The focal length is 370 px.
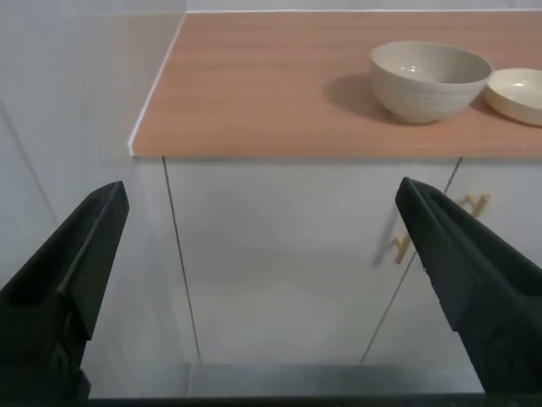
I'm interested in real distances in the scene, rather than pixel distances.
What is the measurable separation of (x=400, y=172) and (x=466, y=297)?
0.346 meters

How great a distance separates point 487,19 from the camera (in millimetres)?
763

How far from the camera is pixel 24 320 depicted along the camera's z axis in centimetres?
7.1

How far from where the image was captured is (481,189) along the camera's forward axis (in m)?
0.447

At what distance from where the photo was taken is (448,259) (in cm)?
10.3

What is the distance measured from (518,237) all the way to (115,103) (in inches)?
21.04

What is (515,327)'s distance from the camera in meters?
0.081

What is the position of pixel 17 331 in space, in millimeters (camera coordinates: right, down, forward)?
(-51, 26, 68)

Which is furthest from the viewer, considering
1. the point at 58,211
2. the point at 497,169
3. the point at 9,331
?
the point at 497,169

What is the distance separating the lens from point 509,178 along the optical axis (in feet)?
1.437

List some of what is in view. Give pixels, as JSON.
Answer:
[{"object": "cream bowl", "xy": [431, 78]}]

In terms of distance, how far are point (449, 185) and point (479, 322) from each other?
15.23 inches

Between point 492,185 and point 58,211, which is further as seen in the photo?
point 492,185

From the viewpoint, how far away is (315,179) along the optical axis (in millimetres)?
428

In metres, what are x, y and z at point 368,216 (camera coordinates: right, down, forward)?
(0.120, 0.016, 0.469)

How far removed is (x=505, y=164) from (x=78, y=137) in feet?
1.452

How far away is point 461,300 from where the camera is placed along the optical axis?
3.89 inches

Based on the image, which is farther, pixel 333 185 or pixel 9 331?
pixel 333 185
